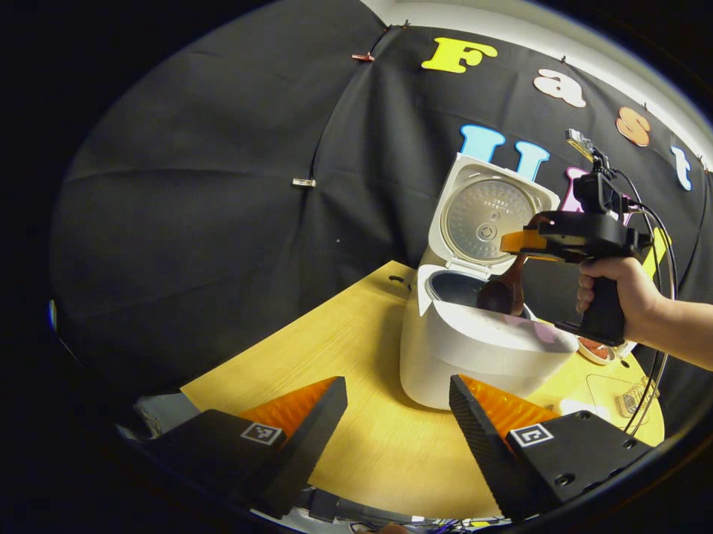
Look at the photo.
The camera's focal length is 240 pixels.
| 3D dist the white rice cooker located at (476,348) to the surface at (558,167) | 834 mm |
| excess range of the surface at (570,373) relative to the white rice cooker located at (476,348) | 149 mm |
| depth reading for the surface at (544,296) | 679 mm |
